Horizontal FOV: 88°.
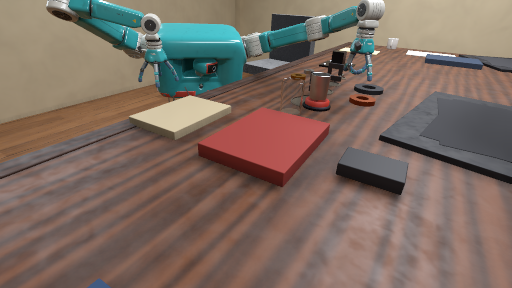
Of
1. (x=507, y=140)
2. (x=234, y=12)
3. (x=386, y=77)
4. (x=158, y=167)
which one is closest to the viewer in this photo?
(x=158, y=167)

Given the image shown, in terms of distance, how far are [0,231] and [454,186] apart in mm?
820

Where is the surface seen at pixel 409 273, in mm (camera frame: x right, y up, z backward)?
(212, -179, -370)

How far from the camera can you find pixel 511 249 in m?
0.415

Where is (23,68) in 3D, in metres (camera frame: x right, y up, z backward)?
(-2.191, 0.712, -2.518)

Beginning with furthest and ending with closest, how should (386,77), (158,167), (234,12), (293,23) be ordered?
1. (234,12)
2. (293,23)
3. (386,77)
4. (158,167)

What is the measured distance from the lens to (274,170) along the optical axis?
52.5 centimetres

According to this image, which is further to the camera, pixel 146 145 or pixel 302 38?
pixel 302 38

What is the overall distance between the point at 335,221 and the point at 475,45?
4251 millimetres

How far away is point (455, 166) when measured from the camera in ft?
2.079

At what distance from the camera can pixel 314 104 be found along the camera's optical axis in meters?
0.927

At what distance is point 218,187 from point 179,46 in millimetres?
855

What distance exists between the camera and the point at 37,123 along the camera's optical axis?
2520mm

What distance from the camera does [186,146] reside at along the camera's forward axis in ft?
2.185

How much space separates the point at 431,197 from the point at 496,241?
11.6 cm

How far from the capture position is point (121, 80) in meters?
3.399

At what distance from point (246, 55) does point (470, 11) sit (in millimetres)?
3603

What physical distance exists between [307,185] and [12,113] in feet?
10.359

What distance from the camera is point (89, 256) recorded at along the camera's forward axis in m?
0.373

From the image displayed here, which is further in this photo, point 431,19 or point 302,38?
point 431,19

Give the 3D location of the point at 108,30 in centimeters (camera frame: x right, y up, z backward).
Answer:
(-58.9, 45.3, -106.7)

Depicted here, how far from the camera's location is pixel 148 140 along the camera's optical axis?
2.250ft

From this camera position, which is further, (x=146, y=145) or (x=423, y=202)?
(x=146, y=145)
